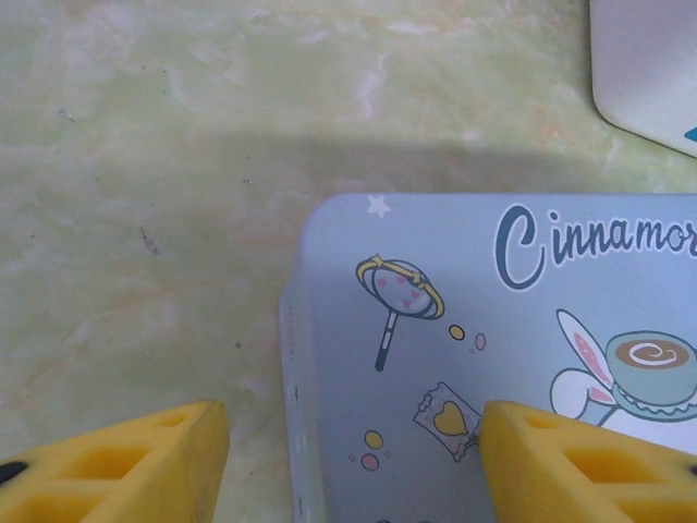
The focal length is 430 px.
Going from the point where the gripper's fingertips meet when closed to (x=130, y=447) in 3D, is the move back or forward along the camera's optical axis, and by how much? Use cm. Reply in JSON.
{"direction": "back", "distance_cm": 2.4}

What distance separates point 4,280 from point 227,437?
0.348 ft

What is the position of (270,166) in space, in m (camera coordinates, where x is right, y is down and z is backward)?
(-0.033, -0.040, -0.182)

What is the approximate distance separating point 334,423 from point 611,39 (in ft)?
0.867

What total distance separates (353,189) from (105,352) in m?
0.115

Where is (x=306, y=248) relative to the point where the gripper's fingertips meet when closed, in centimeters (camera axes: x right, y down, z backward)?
(-1.0, -3.2, 0.0)

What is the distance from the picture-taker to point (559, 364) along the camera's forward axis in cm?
10.2

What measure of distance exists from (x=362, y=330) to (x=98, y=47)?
6.77 inches

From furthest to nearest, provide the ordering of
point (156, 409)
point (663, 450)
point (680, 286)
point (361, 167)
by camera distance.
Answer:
1. point (361, 167)
2. point (156, 409)
3. point (680, 286)
4. point (663, 450)

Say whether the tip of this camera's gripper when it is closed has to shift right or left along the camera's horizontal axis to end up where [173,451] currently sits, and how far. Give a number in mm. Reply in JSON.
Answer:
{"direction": "left", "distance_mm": 29}

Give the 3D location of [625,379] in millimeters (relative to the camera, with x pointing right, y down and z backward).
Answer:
(69, 30, -106)

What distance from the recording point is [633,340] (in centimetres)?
11.0

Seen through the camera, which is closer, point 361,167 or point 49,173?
point 49,173

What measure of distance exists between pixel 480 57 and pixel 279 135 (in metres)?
0.129

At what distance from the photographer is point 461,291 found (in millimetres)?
102

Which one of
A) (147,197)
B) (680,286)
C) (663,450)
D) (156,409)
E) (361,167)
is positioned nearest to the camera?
(663,450)

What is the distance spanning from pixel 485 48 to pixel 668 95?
95 mm

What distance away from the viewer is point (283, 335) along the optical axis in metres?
0.157

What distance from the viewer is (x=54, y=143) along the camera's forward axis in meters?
0.161

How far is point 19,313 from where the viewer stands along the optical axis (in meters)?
0.141

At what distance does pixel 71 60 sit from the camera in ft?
0.566

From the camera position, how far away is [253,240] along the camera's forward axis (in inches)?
6.71

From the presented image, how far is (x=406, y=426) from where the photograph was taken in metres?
0.089

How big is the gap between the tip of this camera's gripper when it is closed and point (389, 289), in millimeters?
25

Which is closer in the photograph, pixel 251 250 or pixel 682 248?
pixel 682 248

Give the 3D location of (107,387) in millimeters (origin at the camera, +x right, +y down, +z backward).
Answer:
(-81, 42, -142)

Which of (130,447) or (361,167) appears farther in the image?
(361,167)
